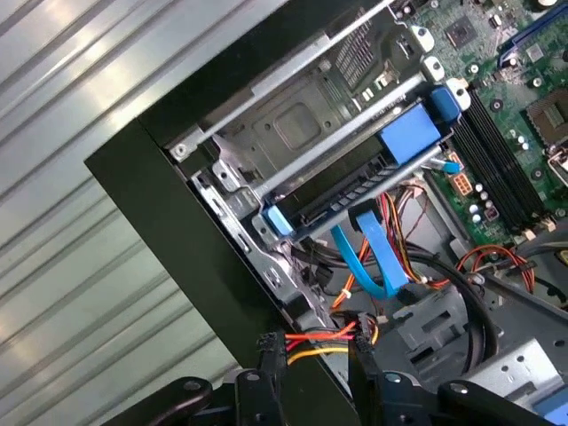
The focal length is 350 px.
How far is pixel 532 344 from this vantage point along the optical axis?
0.192 metres

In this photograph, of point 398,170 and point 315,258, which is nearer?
point 398,170

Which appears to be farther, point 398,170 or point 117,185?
point 398,170

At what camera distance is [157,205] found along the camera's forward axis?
173mm

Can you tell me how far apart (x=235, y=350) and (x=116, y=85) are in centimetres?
27.9

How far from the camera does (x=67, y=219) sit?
13.75 inches

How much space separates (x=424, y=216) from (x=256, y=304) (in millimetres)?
224

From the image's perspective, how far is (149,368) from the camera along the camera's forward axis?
14.59 inches

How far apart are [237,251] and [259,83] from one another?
8.3cm

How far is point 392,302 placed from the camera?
35.5cm

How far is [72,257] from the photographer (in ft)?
1.163

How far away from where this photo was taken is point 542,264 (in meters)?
0.344

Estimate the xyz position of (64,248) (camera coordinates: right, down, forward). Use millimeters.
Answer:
(-223, 32, 353)

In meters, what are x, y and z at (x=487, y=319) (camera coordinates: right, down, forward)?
(0.145, 0.072, 0.247)

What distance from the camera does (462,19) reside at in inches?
11.95

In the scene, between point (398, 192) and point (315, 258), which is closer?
point (315, 258)

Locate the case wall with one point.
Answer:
[168,195]
